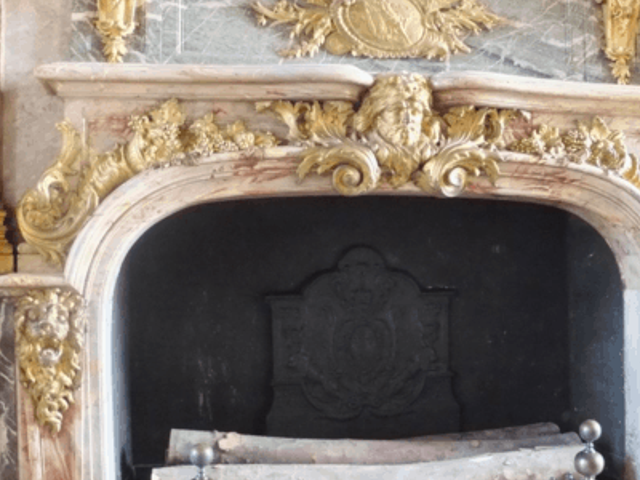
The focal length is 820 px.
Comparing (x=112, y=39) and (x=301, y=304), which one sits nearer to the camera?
(x=112, y=39)

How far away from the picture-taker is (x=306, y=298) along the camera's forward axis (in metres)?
4.42

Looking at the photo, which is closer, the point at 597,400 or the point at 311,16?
the point at 311,16

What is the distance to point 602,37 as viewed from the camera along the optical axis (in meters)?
3.81

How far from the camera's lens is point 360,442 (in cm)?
405

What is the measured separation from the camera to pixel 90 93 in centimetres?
337

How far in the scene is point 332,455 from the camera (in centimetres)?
394

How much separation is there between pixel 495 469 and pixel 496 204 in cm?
158

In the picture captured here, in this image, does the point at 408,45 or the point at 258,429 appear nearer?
the point at 408,45

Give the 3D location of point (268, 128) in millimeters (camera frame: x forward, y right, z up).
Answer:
(3457, -214, 461)

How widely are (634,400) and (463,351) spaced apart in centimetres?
102

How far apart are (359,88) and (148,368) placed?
1.94 meters

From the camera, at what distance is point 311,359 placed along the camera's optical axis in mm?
4407

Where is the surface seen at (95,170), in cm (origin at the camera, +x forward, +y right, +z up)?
(337, -89, 28)

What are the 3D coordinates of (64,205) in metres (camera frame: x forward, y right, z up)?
(3.38, -1.02, 0.14)

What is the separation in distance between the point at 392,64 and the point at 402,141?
1.40 ft

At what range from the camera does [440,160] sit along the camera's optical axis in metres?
3.52

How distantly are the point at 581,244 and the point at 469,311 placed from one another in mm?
723

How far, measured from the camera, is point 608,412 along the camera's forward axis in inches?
163

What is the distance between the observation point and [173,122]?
3.40 m

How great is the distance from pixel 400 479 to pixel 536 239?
67.7 inches
